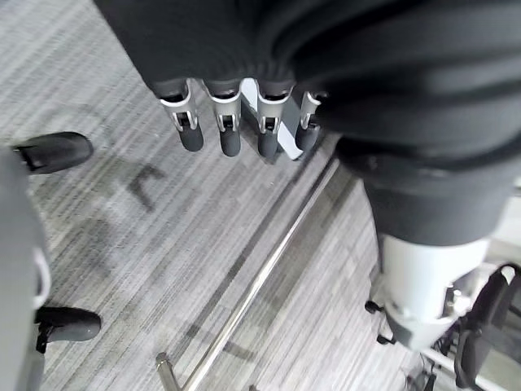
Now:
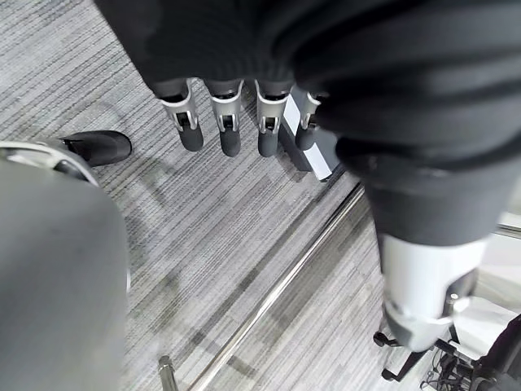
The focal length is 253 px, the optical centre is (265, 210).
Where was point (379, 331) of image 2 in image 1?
[370, 299]
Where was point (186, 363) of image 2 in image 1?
[184, 356]
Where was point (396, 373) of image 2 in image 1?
[390, 337]
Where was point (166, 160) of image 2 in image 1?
[132, 157]
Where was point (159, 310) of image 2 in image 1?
[148, 309]
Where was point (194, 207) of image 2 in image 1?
[169, 202]
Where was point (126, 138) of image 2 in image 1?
[85, 139]
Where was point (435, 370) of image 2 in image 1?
hidden
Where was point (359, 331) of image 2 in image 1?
[350, 302]
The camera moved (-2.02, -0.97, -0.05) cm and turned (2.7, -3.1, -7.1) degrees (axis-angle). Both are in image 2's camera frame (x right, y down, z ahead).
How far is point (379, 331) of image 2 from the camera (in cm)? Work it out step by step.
In image 1: (370, 299)
Lens distortion: small
With the camera's turn undone = (370, 299) rotated by (-2.7, 3.1, 7.1) degrees = (375, 329)
Parallax in x = 375 - 379 = -4 px, too small to triangulate
Depth by eye ~ 123.5 cm
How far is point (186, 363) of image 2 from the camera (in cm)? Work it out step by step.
In image 1: (184, 356)
Lens distortion: small
With the camera's turn undone = (184, 356) rotated by (-2.7, 3.1, 7.1) degrees = (179, 359)
Parallax in x = 179 - 186 = -7 px, too small to triangulate
Depth by eye ~ 70.9 cm
